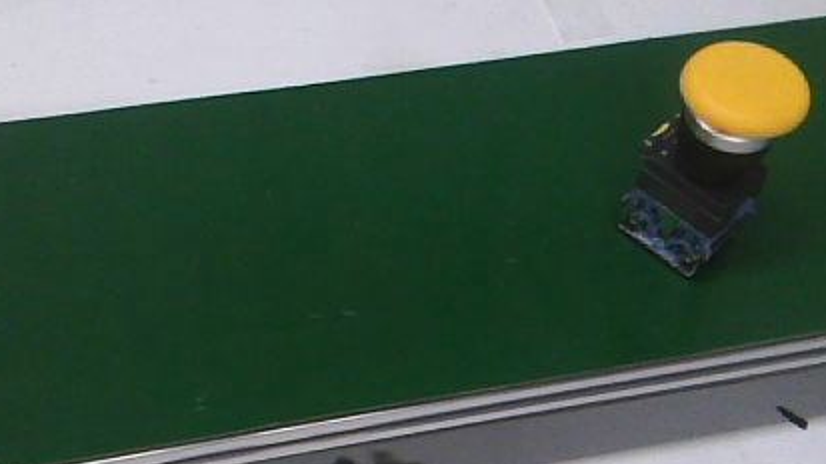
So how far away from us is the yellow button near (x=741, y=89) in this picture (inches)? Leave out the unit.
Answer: 11.6
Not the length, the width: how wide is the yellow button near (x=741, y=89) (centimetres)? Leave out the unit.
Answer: 3.7
